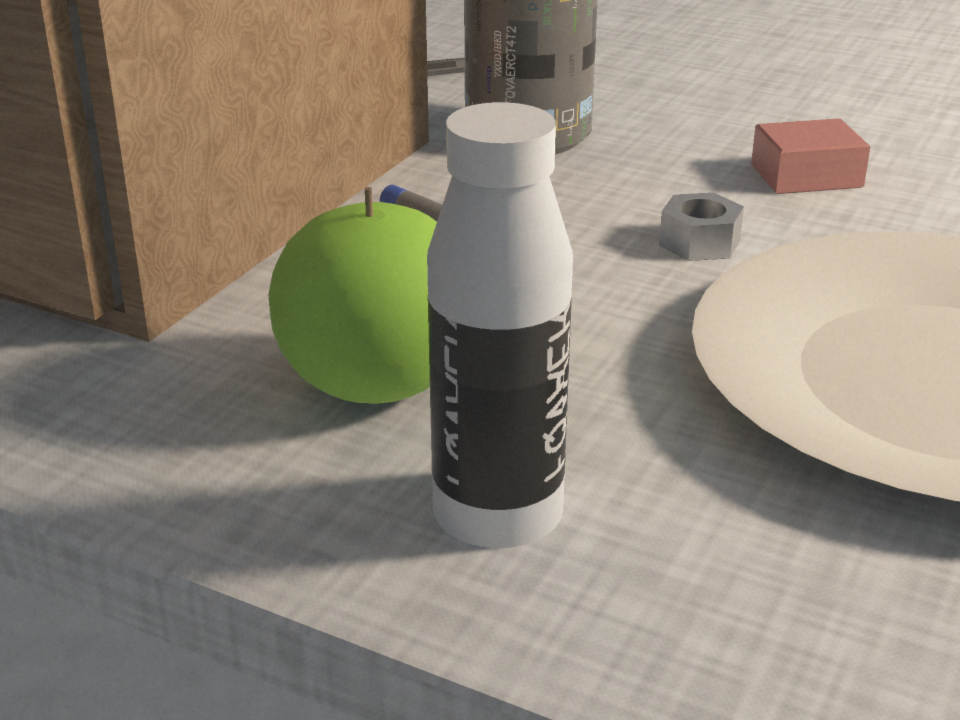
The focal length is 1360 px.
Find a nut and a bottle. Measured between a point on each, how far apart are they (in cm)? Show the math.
Nut: pixel (701, 226), depth ≈ 58.3 cm
Bottle: pixel (499, 330), depth ≈ 38.4 cm
Gap across the image ≈ 10.2 cm
Depth gap = 58.3 - 38.4 = 19.9 cm
Total distance = √(gap across the image² + depth gap²) = √(10.2² + 19.9²) = 22.4 cm
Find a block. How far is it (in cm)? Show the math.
Location: (810, 156)
Opposite edges: (751, 160), (869, 152)
Span in pixels = √((869 - 751)² + (160 - 152)²) = 118 px
Actual span ≈ 5.7 cm
Depth = focal length × actual span / span in pixels = 1360 × 5.7 / 118 = 65.7 cm
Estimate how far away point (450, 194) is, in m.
0.381
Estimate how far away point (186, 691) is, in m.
1.297
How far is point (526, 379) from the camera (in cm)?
39.5
